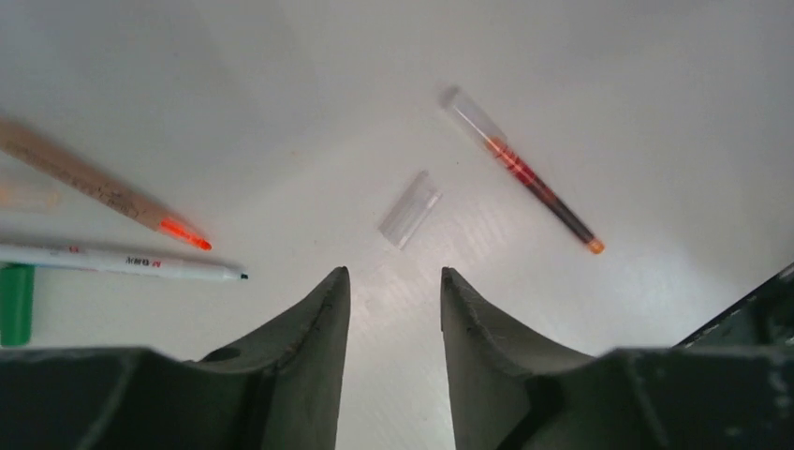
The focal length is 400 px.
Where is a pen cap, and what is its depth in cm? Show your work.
Position in the image: (470, 116)
Edge pixels: (445, 92), (495, 142)
Apparent size = sqrt((495 - 445)**2 + (142 - 92)**2) = 71 px
Real size ~ 4.0 cm
Distance = focal length * real size / apparent size = 400 * 4.0 / 71 = 22.5 cm
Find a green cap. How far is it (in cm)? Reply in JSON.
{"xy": [18, 274], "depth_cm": 18.6}
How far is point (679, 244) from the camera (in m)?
0.293
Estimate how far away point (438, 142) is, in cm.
22.8
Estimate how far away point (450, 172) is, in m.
0.234
